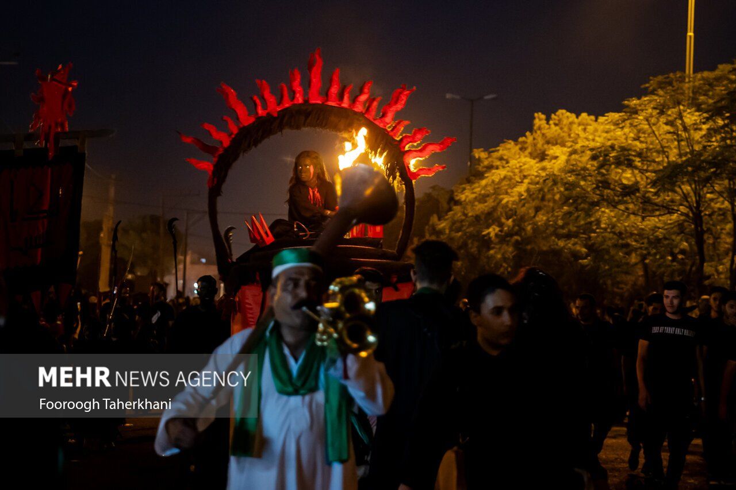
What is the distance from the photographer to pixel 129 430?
43.4 ft

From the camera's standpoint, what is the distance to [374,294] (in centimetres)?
355

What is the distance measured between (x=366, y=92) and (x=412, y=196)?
4.28 ft

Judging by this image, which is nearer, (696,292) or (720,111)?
(720,111)

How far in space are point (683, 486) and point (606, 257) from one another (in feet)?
61.5

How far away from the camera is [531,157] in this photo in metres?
38.8

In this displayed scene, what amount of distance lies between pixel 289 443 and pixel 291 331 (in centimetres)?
50

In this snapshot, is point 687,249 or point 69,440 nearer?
point 69,440

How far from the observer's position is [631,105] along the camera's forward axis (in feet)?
80.3

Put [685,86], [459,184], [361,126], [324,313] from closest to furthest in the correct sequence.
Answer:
[324,313] → [361,126] → [685,86] → [459,184]

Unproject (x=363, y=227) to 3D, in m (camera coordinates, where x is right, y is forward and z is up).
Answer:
(-0.05, 9.96, 0.20)

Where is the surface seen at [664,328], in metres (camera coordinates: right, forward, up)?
(2.97, 8.74, -0.84)

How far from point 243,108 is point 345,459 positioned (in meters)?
6.78

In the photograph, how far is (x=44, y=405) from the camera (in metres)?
4.29

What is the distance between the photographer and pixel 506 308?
15.1ft

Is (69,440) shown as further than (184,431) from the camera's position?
Yes

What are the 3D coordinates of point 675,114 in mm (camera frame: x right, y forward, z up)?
(8330, 23609, 3547)

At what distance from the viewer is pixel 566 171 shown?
2623 cm

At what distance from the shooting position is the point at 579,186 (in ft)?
82.5

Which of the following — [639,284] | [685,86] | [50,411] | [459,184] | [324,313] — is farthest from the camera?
[459,184]

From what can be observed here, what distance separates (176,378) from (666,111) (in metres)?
17.8

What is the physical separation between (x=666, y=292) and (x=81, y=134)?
9085 millimetres

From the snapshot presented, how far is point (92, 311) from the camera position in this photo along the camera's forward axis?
15.9 meters
